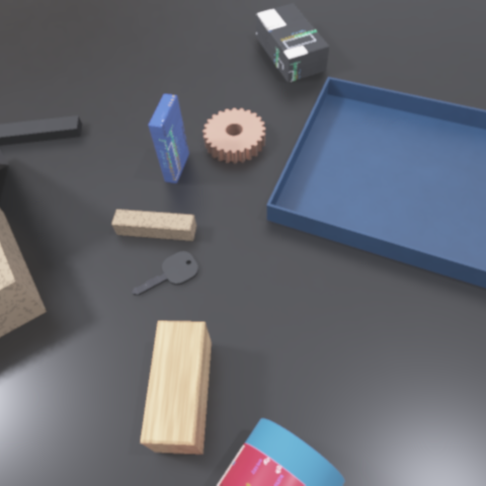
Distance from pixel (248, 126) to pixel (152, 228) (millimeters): 127
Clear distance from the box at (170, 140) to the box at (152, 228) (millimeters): 40
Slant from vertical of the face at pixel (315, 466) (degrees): 68
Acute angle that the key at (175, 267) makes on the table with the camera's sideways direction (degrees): 31
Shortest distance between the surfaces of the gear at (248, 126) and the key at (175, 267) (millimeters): 93
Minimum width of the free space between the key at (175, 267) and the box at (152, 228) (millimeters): 11
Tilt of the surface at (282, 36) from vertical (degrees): 89
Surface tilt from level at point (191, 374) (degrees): 0
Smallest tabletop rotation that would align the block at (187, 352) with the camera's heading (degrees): 6
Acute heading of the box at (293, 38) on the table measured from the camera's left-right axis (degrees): 69
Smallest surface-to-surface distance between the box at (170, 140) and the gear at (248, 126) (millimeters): 16
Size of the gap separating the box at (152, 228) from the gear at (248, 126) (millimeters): 68
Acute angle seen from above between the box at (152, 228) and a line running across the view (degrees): 7
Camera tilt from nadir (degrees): 32
